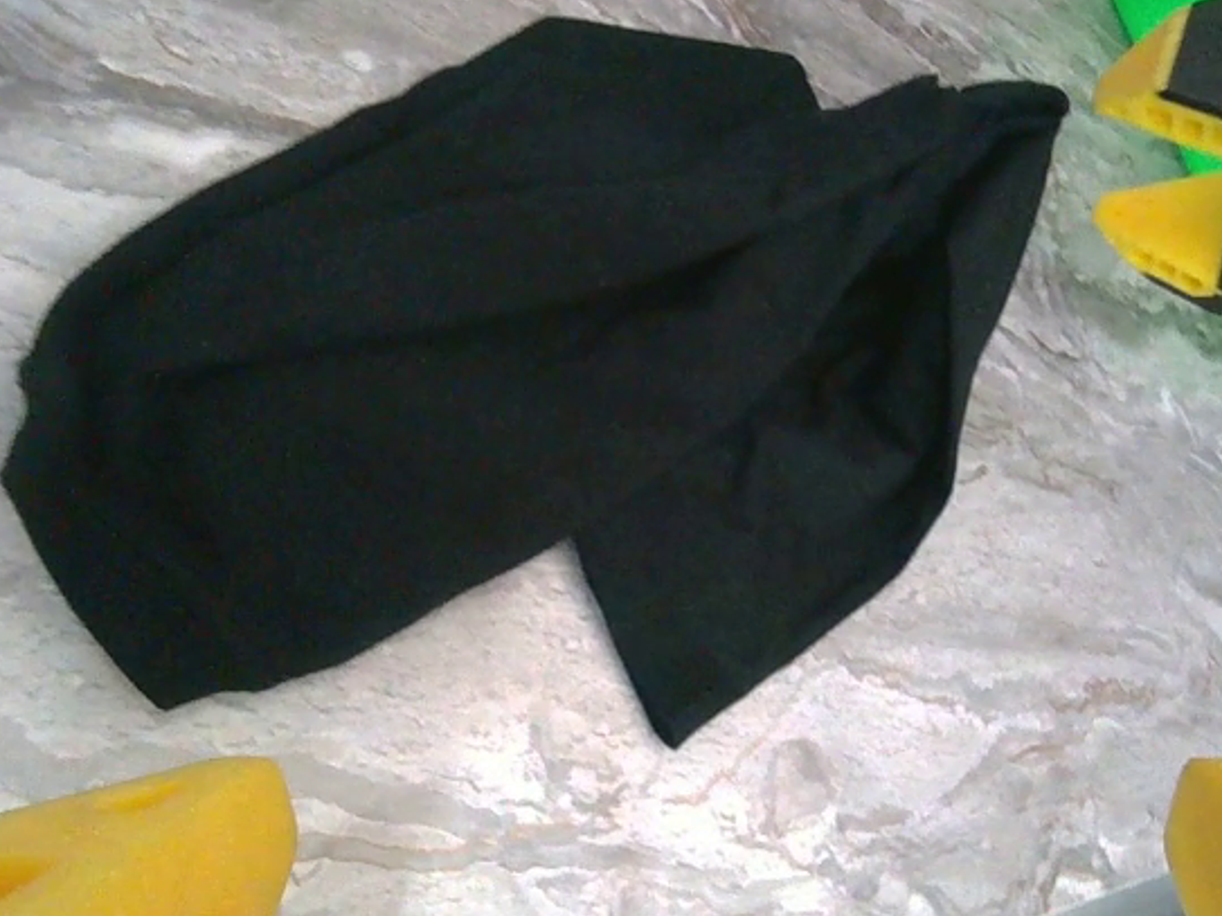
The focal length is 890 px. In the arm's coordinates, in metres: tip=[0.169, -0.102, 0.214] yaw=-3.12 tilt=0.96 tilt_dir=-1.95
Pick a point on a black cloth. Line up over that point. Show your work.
Black cloth: pixel (622, 300)
Where the gripper would land: (392, 835)
Offset right in the picture ≈ 0.053 m
Offset up in the picture ≈ 0.189 m
Picture right, in the arm's axes = (cos(yaw), sin(yaw)) = (cos(-3.12), sin(-3.12)) = (-1.000, -0.022)
Picture up, in the arm's axes = (-sin(yaw), cos(yaw)) = (0.022, -1.000)
Move = offset right * picture right + offset up * picture up = 0.053 * (-1.000, -0.022) + 0.189 * (0.022, -1.000) = (-0.049, -0.190) m
New position = tip + move = (0.169, -0.102) + (-0.049, -0.190) = (0.120, -0.292) m
Length of the move = sqrt((-0.049)^2 + (-0.190)^2) = 0.196 m
Lined up before moving (within 0.02 m)? 0.196 >= 0.02, so no
